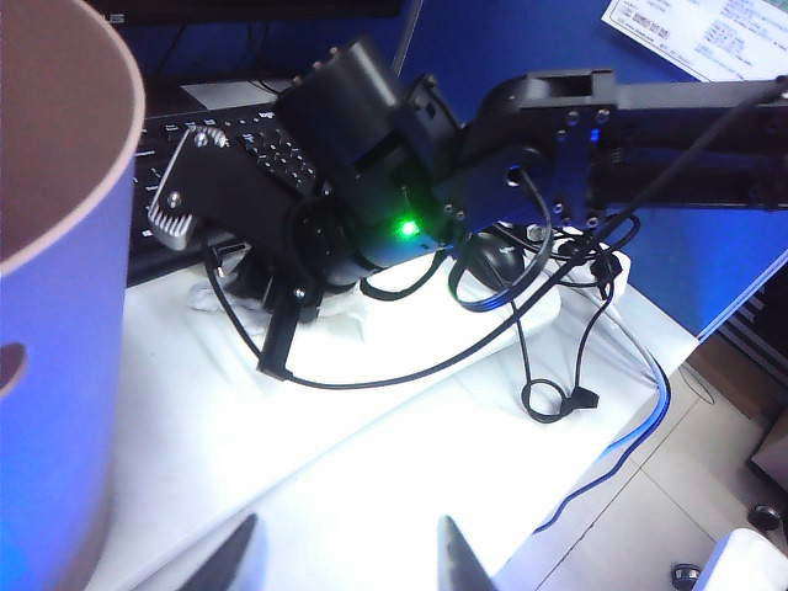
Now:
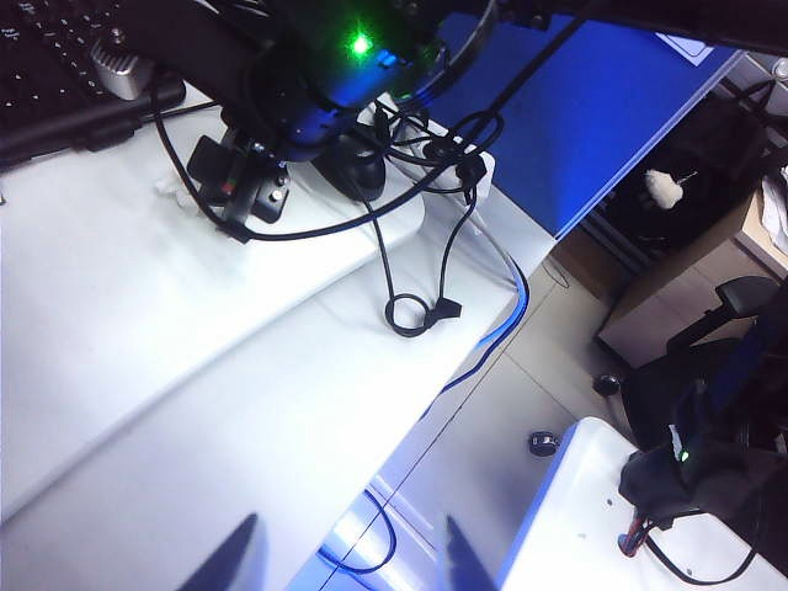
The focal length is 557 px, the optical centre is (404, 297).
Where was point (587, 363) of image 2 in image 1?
[740, 490]
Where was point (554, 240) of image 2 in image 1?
[696, 341]
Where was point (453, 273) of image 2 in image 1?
[590, 367]
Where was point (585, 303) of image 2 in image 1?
[734, 422]
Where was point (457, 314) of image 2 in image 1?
[594, 404]
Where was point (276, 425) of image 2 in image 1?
[418, 491]
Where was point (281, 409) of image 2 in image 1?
[423, 477]
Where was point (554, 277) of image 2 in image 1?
[697, 391]
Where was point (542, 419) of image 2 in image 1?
[686, 549]
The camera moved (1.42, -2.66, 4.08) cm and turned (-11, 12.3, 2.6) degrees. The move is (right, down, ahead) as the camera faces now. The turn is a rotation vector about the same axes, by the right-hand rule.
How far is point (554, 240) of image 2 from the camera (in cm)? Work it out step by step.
Same point in image 1: (696, 341)
Lens distortion: small
Corrected for the turn = (696, 341) rotated by (11, -12.3, -2.6) degrees = (557, 224)
Disparity in y = 224 - 240 = -16 px
Pixels from centre = 224 - 297 = -73 px
Depth = (focal length * move down - pixels from centre * move ahead) / disparity = (557 * (-2.66) - (-73) * 4.08) / (-16) = (-1481.62 - (-297.84)) / (-16) = -1183.78 / (-16) = 74.0 cm
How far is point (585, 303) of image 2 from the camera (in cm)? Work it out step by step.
Same point in image 1: (734, 422)
Lens distortion: small
Corrected for the turn = (734, 422) rotated by (11, -12.3, -2.6) degrees = (586, 296)
Disparity in y = 296 - 303 = -7 px, too small to triangulate
Estimated depth ~ 191.4 cm
